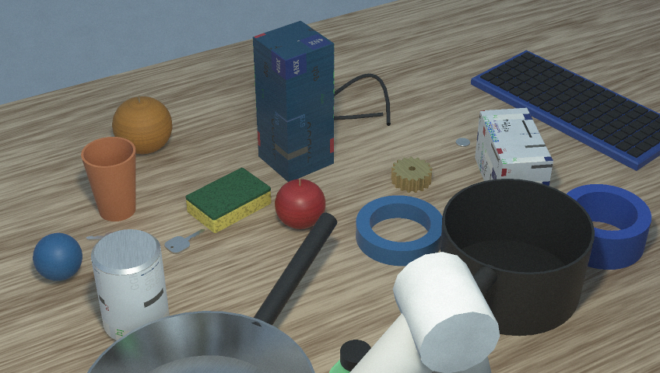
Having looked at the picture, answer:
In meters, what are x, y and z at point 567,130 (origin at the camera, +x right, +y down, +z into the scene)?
(0.338, -0.080, 1.465)

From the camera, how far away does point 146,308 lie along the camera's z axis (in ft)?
3.657

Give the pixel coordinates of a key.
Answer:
(180, 242)

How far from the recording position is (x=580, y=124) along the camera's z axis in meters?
1.462

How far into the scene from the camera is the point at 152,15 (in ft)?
9.990

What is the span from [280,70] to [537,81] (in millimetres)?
462

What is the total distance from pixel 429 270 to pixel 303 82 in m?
0.592

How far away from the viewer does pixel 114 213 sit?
1304 mm

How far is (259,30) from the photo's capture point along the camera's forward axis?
2974mm

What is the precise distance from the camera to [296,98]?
51.56 inches

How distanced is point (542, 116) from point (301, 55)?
40.8 centimetres

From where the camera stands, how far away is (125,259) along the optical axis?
3.577 ft

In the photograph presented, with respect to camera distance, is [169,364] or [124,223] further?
[124,223]

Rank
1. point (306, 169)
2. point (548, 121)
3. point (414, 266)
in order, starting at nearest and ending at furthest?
point (414, 266) < point (306, 169) < point (548, 121)

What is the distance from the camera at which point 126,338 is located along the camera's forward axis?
3.575 feet

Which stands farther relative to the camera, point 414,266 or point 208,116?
point 208,116

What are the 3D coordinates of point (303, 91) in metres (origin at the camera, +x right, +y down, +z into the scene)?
(-0.034, -0.121, 1.310)

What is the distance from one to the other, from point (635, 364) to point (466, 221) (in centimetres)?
25.8
